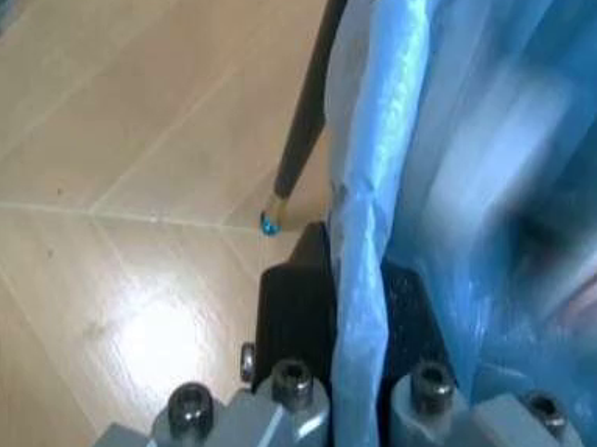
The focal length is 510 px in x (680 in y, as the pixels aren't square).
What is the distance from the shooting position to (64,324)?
0.720 metres

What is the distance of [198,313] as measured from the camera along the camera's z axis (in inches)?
29.57

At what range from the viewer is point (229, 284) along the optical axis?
76.7cm

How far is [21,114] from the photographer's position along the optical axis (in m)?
0.774

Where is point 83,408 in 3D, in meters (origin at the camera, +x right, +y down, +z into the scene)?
(-0.303, 0.196, 0.700)

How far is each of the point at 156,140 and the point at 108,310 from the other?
21.1 centimetres

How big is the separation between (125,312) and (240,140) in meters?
0.268

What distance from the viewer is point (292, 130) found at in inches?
23.80

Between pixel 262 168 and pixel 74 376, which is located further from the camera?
pixel 262 168

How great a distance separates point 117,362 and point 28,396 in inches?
4.89

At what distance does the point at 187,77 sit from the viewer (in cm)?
82.8

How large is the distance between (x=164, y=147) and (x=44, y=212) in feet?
0.630

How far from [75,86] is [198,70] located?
0.194m

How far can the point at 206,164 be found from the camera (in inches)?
31.53

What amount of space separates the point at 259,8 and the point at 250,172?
223 millimetres

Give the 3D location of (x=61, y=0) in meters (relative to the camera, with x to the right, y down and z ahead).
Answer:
(-0.384, -0.271, 0.824)

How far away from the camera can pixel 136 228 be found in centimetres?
76.4

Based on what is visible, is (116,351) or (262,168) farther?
(262,168)

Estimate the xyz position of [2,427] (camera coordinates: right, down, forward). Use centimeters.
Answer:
(-40.8, 21.1, 67.9)

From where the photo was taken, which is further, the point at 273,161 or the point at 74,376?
the point at 273,161

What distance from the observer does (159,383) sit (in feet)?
2.363
